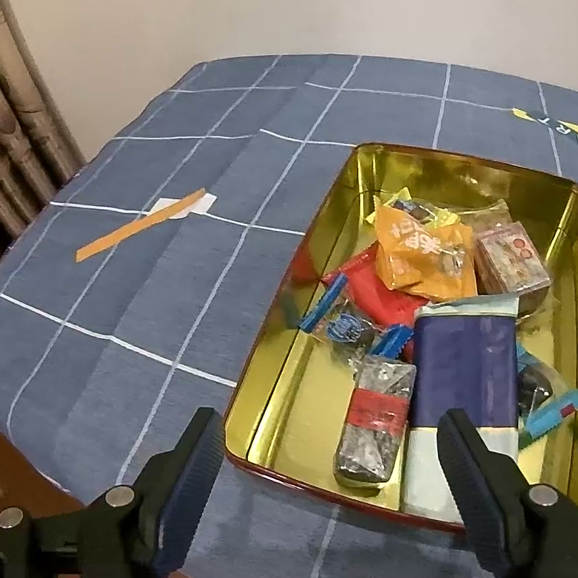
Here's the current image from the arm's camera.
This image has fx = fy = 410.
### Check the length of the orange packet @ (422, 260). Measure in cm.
5.7

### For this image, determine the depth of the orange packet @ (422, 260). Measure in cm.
22.6

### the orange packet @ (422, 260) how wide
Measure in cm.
4.0

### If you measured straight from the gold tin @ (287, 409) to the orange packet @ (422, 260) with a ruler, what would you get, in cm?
11.4

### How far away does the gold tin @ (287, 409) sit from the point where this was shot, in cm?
22.3

